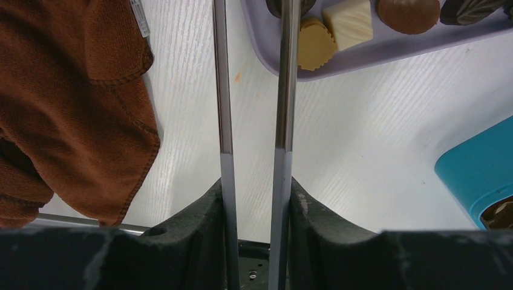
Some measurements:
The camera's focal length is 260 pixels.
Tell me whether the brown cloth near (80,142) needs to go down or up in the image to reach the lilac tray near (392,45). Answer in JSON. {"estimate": "up"}
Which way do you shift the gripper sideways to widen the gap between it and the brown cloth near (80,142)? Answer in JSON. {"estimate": "right"}
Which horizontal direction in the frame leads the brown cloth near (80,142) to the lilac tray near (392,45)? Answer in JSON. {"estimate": "right"}
